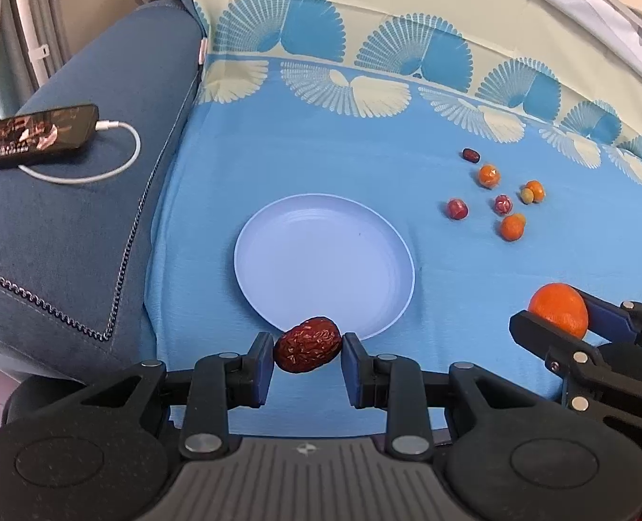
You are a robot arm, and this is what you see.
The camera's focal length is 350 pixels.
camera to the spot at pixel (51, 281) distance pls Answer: approximately 209 mm
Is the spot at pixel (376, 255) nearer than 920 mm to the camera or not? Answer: yes
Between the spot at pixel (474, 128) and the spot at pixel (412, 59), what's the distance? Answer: approximately 202 mm
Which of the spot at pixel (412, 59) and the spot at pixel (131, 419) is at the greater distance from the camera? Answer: the spot at pixel (412, 59)
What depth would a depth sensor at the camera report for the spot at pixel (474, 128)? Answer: approximately 655 mm
